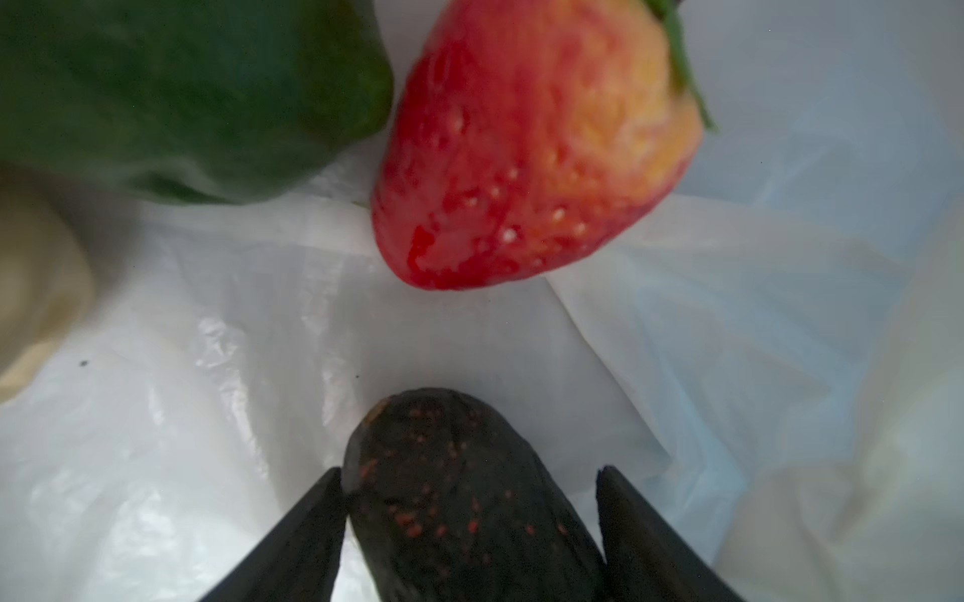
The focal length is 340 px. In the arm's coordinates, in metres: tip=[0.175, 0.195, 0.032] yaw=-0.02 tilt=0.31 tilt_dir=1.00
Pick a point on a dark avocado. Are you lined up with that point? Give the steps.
Dark avocado: pixel (459, 521)
Spot straight below the gripper: (468, 484)
Offset right in the picture: about -0.005 m
Offset up in the picture: about 0.010 m (as if seen from straight overhead; perspective puts the point's pixel below the landing spot)
Picture right, in the arm's axes = (cos(yaw), sin(yaw)) = (cos(-0.02), sin(-0.02)) = (1.000, -0.020)
Picture up, in the arm's axes = (-sin(yaw), cos(yaw)) = (0.020, 1.000)
Move = offset right * picture right + offset up * picture up = -0.005 * (1.000, -0.020) + 0.010 * (0.020, 1.000) = (-0.005, 0.010) m
New position = tip + move = (0.175, 0.195) + (-0.005, 0.010) = (0.170, 0.205) m
Distance to move = sqrt((-0.005)^2 + 0.010^2) = 0.011 m
Lined up (within 0.02 m)? 0.011 < 0.02, so yes
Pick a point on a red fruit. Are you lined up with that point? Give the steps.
Red fruit: pixel (532, 145)
Spot straight below the gripper: (468, 484)
Offset right in the picture: about 0.005 m
Offset up in the picture: about 0.079 m
Picture right, in the arm's axes = (cos(yaw), sin(yaw)) = (cos(-0.02), sin(-0.02)) = (1.000, -0.020)
Picture up, in the arm's axes = (-sin(yaw), cos(yaw)) = (0.020, 1.000)
Move = offset right * picture right + offset up * picture up = 0.005 * (1.000, -0.020) + 0.079 * (0.020, 1.000) = (0.007, 0.079) m
New position = tip + move = (0.175, 0.195) + (0.007, 0.079) = (0.182, 0.274) m
Distance to move = sqrt(0.007^2 + 0.079^2) = 0.079 m
Lined up (within 0.02 m)? 0.079 >= 0.02, so no
